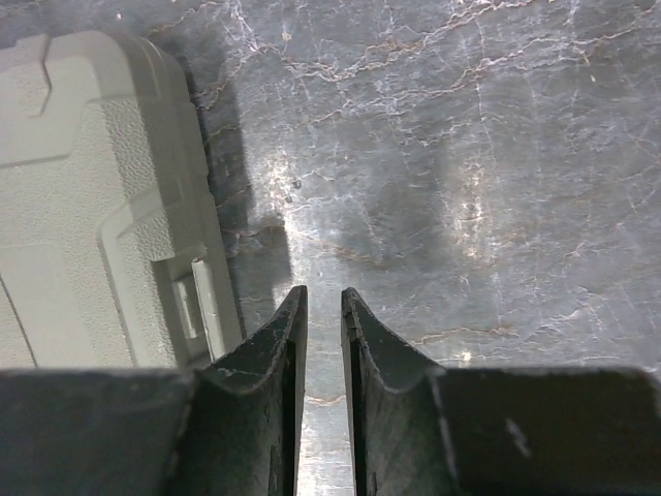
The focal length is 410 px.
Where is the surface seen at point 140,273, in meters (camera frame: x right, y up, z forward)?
(-0.066, -0.008, 0.142)

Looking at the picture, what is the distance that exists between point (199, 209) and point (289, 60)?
0.069 metres

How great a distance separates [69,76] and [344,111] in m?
0.095

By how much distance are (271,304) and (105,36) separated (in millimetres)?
121

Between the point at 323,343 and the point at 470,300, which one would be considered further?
the point at 323,343

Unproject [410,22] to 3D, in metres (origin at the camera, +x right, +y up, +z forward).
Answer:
(0.030, 0.082, 0.146)

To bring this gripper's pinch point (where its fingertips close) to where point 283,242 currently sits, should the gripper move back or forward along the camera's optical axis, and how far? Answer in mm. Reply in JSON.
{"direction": "forward", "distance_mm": 31}

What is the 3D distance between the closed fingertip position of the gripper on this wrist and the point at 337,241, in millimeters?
33

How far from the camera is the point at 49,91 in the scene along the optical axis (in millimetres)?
133

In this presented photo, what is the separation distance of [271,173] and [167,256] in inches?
2.20

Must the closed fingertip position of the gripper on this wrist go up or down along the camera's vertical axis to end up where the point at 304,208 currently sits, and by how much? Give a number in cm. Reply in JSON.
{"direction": "up", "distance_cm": 3.5}

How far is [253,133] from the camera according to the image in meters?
0.169

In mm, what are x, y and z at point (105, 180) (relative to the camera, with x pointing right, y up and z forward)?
(-75, 23, 136)

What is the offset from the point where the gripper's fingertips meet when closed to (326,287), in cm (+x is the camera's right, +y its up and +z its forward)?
(0.1, 0.0, 3.2)

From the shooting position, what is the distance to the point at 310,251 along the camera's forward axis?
17.9cm

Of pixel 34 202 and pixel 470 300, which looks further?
pixel 470 300

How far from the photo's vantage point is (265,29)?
0.156m

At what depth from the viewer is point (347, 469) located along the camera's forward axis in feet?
0.683

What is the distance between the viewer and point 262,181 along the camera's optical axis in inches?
6.85

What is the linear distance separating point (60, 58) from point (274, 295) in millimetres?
119

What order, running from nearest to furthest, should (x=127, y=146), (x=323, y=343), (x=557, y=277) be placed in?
(x=127, y=146)
(x=557, y=277)
(x=323, y=343)

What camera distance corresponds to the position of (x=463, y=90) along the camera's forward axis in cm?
14.8

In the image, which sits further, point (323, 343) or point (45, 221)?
point (323, 343)

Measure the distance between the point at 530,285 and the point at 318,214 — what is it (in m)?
0.092

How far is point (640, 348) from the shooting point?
16.1 centimetres

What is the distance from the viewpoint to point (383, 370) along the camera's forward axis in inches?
2.99

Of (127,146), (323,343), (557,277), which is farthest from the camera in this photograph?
(323,343)
